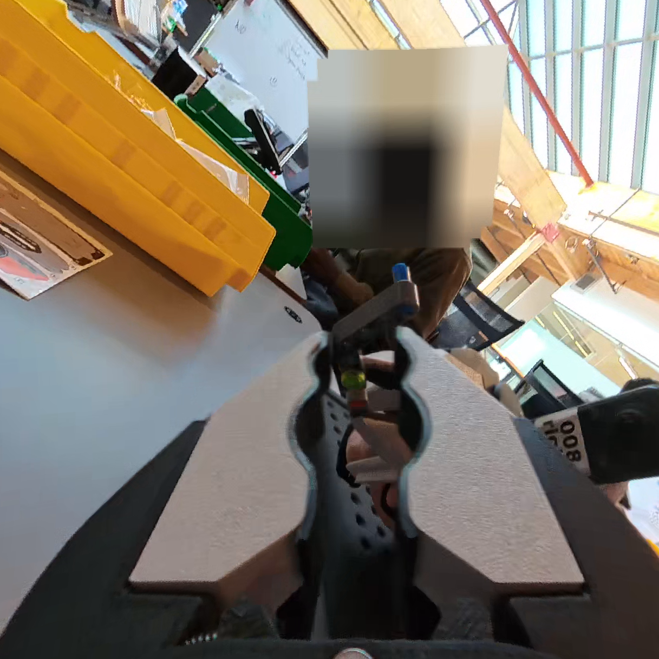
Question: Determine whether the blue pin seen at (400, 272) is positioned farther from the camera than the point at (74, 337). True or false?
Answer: false

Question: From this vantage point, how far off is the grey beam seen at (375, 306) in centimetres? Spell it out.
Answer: thirteen centimetres

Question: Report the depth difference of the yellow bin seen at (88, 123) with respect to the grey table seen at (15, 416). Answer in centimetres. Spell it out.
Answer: nineteen centimetres

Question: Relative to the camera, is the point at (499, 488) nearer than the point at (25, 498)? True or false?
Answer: true

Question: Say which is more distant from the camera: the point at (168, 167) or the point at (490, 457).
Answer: the point at (168, 167)

